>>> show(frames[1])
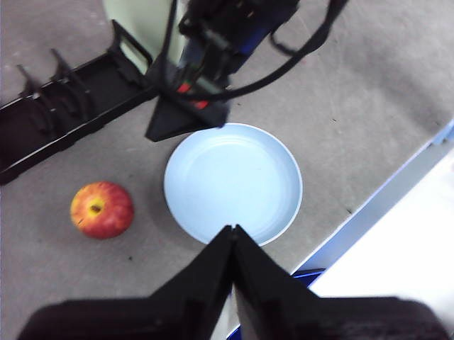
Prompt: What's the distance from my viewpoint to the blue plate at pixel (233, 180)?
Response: approx. 485 mm

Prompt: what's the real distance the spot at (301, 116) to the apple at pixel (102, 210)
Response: approx. 346 mm

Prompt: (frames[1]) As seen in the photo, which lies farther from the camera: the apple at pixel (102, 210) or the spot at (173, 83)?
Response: the apple at pixel (102, 210)

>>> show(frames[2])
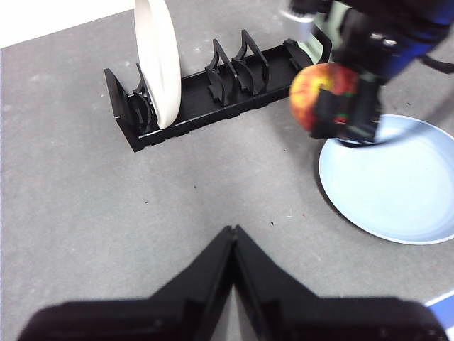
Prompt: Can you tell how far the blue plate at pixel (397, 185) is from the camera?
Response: approx. 430 mm

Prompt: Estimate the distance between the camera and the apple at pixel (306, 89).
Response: approx. 298 mm

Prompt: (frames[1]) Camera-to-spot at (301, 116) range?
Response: approx. 549 mm

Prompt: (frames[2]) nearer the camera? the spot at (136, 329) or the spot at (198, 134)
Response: the spot at (136, 329)

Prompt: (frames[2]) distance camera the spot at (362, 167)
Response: approx. 449 mm

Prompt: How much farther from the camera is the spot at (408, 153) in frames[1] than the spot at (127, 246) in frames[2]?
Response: 102 mm

